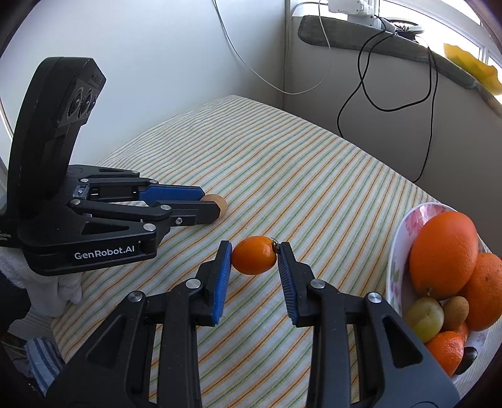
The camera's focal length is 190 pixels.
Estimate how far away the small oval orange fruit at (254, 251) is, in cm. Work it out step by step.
True size ≈ 2.5 cm
Opposite edges: (254, 235), (254, 275)
Size in the image = 275 - 235 = 40 px
Distance from the camera = focal length * true size / size in the image = 190 * 2.5 / 40 = 11.9 cm
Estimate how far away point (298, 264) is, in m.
0.093
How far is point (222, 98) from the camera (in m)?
0.359
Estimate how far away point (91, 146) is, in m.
0.232
